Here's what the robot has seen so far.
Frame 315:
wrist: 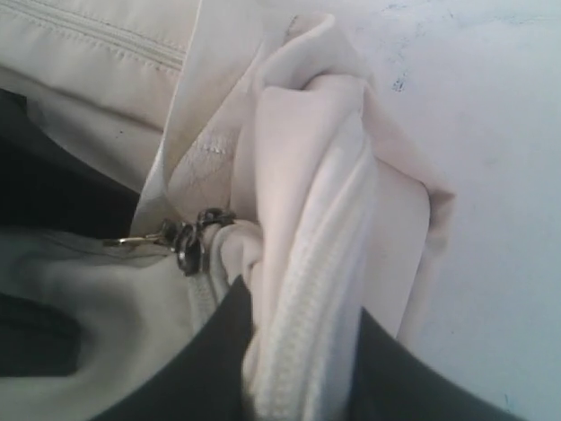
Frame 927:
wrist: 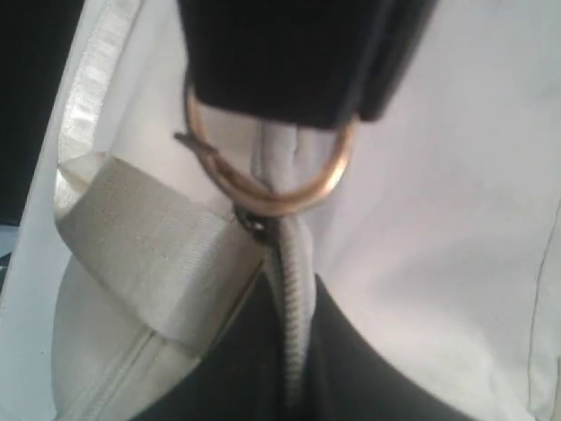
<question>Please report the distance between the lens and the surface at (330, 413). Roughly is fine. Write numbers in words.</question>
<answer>six centimetres</answer>
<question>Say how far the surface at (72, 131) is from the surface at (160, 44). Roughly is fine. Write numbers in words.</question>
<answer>eight centimetres</answer>
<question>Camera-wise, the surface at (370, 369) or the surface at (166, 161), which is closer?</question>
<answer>the surface at (370, 369)</answer>
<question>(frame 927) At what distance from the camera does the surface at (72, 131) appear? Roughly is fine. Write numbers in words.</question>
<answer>twenty-seven centimetres</answer>
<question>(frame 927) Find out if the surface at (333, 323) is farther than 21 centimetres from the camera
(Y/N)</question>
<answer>N</answer>
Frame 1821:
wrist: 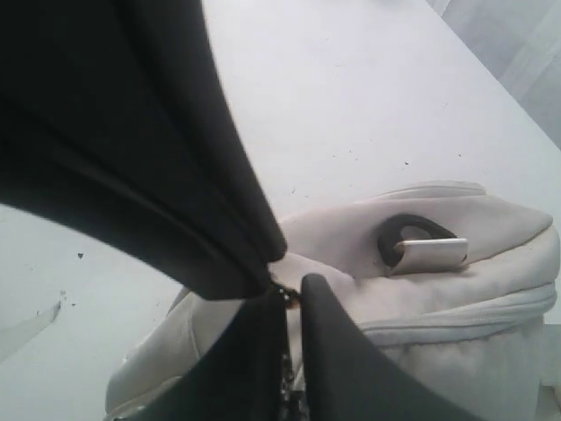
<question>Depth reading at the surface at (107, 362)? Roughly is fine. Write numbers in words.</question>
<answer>thirty-two centimetres</answer>
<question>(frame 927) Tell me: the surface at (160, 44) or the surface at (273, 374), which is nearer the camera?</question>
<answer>the surface at (273, 374)</answer>
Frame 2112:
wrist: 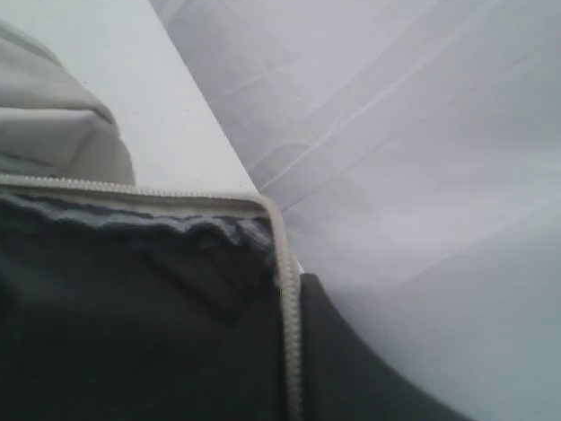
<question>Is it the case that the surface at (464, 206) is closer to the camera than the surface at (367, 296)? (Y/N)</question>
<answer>Y</answer>
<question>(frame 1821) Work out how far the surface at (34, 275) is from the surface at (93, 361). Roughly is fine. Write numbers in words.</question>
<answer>eight centimetres</answer>
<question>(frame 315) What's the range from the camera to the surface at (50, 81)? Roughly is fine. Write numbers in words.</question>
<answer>twenty-five centimetres</answer>
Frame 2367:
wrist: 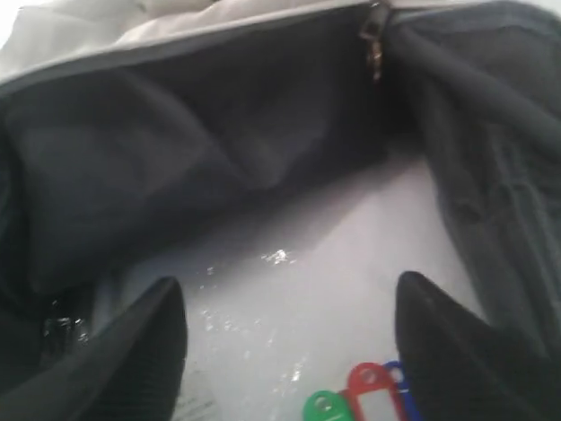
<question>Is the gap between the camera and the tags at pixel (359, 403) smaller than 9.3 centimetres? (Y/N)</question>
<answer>N</answer>
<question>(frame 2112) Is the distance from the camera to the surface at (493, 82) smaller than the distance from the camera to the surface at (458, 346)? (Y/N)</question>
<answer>Y</answer>
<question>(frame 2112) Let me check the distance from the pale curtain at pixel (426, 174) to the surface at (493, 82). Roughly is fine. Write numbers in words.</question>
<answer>thirteen centimetres</answer>
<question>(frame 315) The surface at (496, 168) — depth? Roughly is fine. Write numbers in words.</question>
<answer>twenty-seven centimetres</answer>
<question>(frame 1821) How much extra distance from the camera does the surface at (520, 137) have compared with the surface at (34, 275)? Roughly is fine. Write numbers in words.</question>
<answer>thirty-one centimetres</answer>
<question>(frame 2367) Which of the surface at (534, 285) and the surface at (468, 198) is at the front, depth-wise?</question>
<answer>the surface at (534, 285)</answer>
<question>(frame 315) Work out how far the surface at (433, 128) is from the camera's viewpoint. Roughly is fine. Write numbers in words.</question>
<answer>twenty-eight centimetres</answer>
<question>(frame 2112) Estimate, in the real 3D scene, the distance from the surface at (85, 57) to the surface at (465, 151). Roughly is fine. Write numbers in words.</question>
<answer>forty-five centimetres</answer>
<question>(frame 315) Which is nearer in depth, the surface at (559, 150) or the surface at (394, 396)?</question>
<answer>the surface at (394, 396)</answer>
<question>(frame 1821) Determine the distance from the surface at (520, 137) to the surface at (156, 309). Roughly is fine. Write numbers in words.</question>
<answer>fifty-seven centimetres</answer>
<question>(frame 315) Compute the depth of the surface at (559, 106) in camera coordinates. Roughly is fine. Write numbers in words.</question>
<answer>twenty-seven centimetres</answer>
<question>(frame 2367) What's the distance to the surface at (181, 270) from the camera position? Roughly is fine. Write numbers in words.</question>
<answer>twenty-seven centimetres</answer>
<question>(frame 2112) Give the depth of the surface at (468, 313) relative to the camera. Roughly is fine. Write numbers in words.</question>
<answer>fifty-seven centimetres</answer>
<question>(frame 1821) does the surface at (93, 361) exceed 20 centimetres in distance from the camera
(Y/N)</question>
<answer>Y</answer>
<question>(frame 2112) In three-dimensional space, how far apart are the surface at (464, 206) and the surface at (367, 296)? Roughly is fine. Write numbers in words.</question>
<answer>nineteen centimetres</answer>
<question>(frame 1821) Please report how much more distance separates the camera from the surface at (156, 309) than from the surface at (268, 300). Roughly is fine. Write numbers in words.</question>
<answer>twenty-five centimetres</answer>
